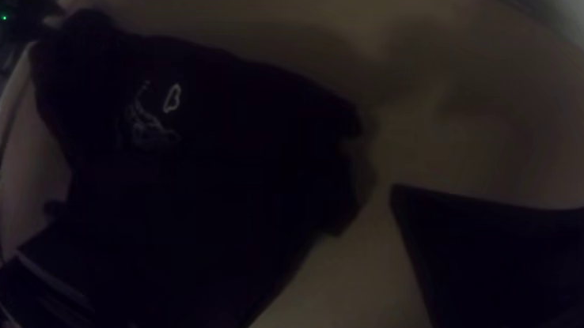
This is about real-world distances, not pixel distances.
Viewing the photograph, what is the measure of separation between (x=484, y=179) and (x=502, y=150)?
1.10 inches

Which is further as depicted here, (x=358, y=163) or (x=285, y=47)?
(x=285, y=47)

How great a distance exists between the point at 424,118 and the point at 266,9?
0.178 metres

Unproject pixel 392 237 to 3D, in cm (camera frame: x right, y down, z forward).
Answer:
(6.2, 4.9, 16.1)

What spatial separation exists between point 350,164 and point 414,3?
0.162 m

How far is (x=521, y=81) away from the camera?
0.517ft

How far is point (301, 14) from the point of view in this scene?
0.720 ft

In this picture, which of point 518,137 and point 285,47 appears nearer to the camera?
point 518,137

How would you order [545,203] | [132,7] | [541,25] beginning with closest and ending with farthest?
[545,203] < [541,25] < [132,7]

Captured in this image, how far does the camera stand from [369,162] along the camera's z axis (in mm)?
176

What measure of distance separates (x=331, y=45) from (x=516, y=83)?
162mm

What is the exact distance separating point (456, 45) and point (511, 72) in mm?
56

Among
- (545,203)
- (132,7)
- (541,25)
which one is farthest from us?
(132,7)

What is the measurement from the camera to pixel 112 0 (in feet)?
1.082

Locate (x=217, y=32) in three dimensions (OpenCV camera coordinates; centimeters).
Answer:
(-7.7, -12.5, 23.7)

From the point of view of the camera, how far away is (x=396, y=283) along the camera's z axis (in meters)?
0.153

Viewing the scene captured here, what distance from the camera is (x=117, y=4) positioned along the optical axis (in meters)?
0.319

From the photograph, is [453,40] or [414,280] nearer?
[414,280]

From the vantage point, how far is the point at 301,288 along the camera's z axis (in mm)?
166

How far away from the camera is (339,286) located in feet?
0.529

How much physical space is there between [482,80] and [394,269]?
6.17 inches

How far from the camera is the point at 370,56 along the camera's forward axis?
19.4 cm

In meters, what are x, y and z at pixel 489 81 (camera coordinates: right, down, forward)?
(0.155, -0.060, 0.165)
